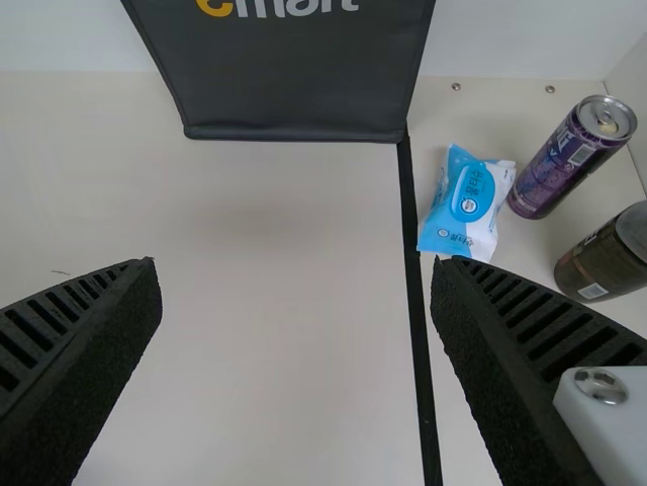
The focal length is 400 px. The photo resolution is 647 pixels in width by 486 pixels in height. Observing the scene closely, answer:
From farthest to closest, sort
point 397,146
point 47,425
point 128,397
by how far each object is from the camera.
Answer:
point 397,146
point 128,397
point 47,425

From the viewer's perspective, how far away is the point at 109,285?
0.318 feet

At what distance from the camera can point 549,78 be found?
609 millimetres

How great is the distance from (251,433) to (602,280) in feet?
1.263

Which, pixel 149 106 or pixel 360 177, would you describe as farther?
pixel 149 106

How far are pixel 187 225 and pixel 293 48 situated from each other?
0.789 ft

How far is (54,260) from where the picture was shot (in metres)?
0.468

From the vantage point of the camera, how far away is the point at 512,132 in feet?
1.845

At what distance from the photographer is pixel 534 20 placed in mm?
527

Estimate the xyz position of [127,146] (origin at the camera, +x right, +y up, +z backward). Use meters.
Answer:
(-0.269, 0.131, -0.540)

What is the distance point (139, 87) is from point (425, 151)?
16.91 inches

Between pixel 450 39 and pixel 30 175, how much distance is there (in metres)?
0.599

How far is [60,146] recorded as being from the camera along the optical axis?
53.8cm

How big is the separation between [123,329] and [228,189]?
435 mm

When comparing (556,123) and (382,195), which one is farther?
(556,123)

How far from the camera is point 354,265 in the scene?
18.52 inches

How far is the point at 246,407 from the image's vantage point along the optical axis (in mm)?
403

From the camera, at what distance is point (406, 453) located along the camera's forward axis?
38.7 cm

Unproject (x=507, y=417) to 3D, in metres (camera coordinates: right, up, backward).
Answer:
(0.033, -0.031, -0.070)

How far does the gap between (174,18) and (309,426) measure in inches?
16.96

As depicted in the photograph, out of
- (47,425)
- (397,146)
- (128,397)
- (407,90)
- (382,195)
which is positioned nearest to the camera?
(47,425)

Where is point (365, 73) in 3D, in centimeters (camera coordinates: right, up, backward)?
(4.7, 19.3, -45.3)

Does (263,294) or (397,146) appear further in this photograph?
(397,146)
